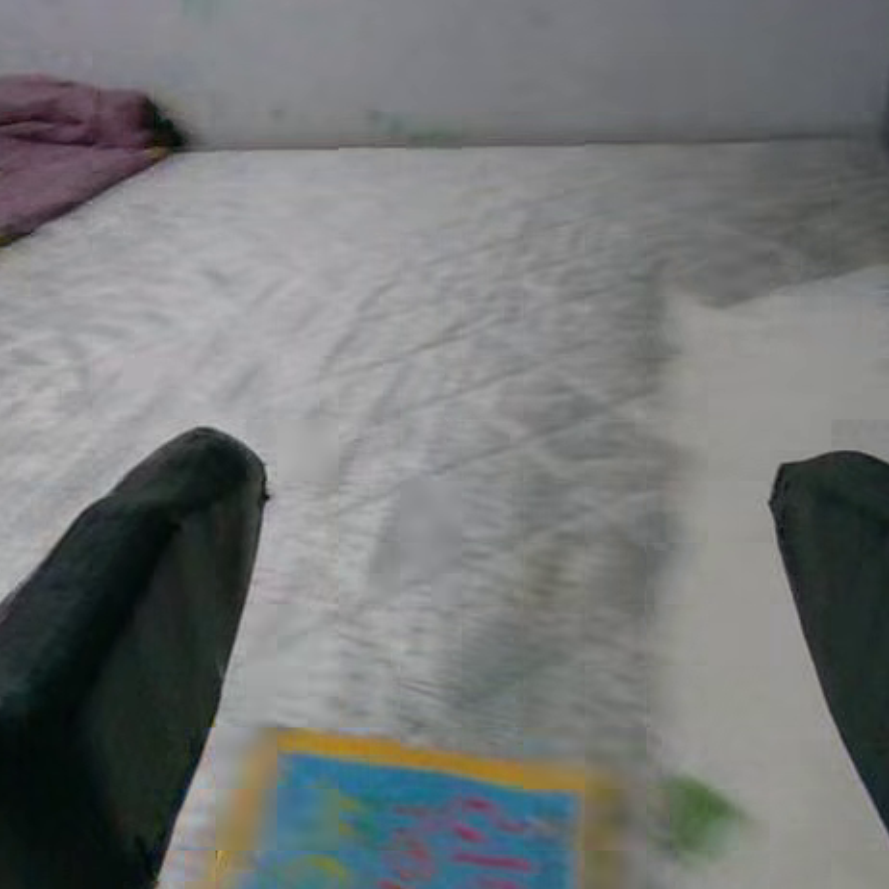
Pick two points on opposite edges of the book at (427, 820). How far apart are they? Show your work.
Actual span ≈ 20.2 cm
Edge pixels: (224, 820), (618, 820)
Span in pixels = 618 - 224 = 394 px
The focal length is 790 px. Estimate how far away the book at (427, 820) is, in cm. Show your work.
Distance = focal length * actual span / span in pixels = 790 * 20.2 / 394 = 40.5 cm
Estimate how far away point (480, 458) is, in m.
0.643
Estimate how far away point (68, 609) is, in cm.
6.1
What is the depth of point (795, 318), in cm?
52.4
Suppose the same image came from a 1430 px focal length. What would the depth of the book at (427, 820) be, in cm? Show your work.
Distance = focal length * actual span / span in pixels = 1430 * 20.2 / 394 = 73.3 cm
